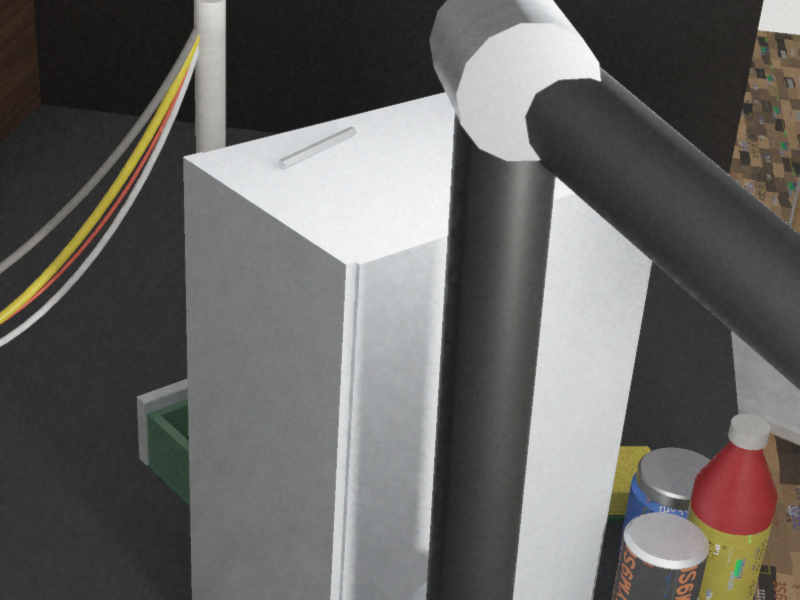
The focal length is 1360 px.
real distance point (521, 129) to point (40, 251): 44in
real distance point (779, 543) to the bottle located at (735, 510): 66in
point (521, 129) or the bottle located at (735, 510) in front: Point (521, 129)
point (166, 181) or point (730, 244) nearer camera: Point (730, 244)
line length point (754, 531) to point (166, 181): 41in
